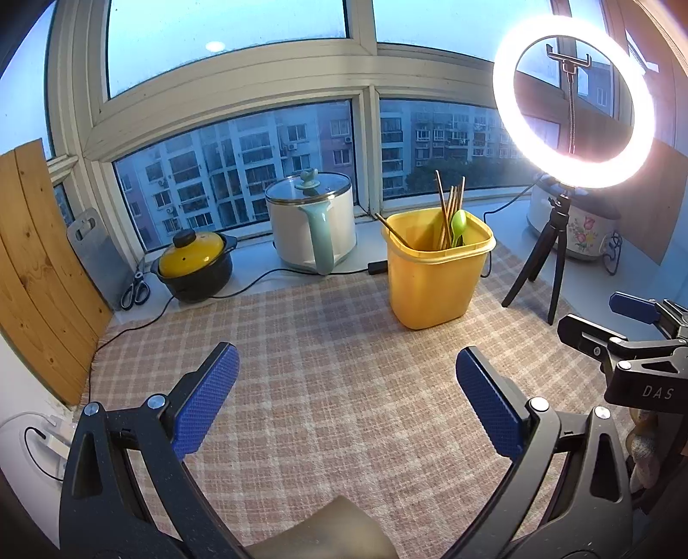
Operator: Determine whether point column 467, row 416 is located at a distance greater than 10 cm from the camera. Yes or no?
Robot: yes
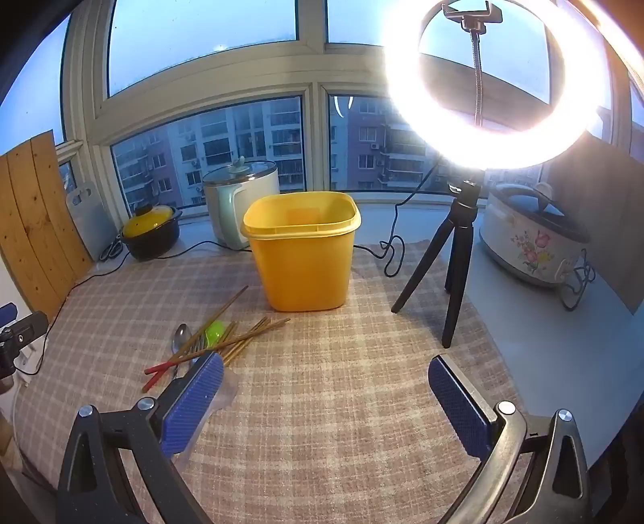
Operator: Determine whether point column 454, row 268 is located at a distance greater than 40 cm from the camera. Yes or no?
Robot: no
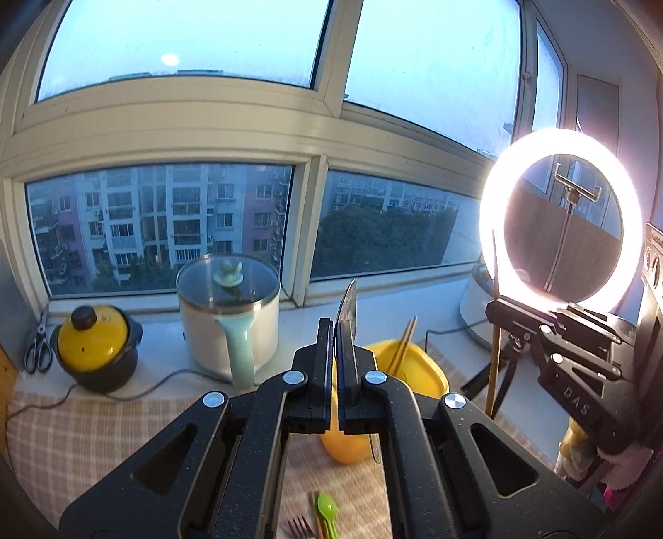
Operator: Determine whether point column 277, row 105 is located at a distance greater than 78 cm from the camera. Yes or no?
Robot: no
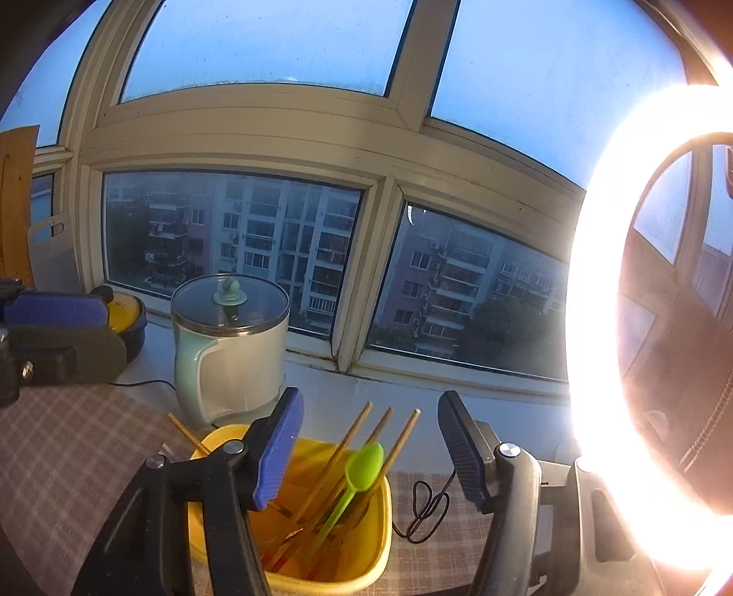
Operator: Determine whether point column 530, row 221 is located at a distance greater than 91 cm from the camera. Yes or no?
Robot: no
